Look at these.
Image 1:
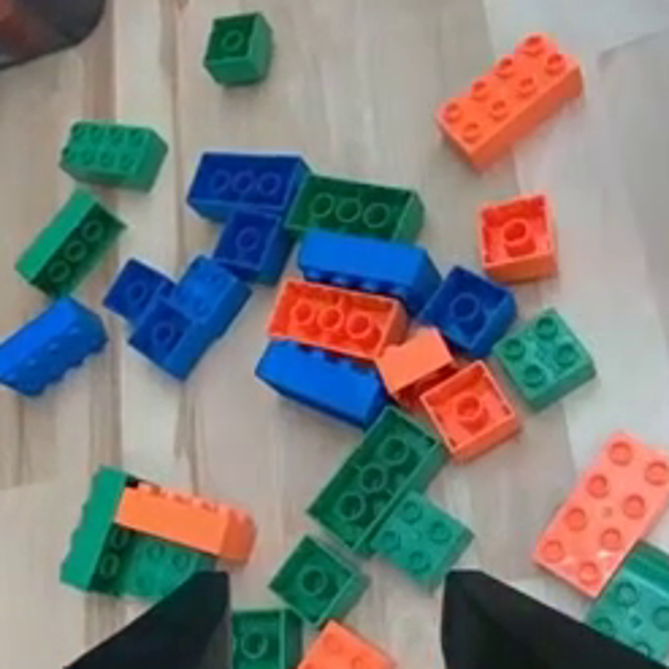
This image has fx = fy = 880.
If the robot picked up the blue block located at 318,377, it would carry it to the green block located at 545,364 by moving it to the right in the frame.
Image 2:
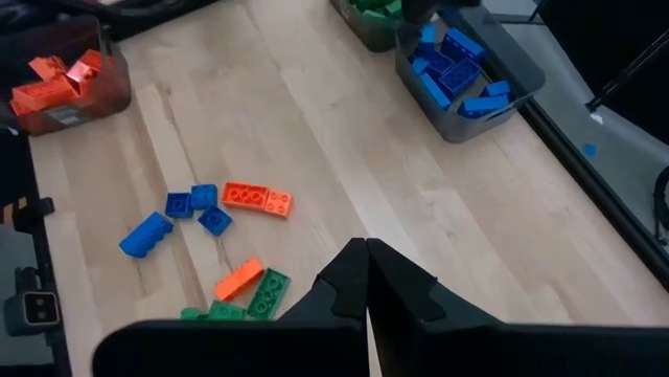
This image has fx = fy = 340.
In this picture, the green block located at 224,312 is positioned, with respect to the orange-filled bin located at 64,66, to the right.
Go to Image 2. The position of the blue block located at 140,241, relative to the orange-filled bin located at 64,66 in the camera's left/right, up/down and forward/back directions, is 0.188 metres to the right, 0.273 metres down and 0.104 metres back.
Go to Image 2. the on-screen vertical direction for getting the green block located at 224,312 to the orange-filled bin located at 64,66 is up
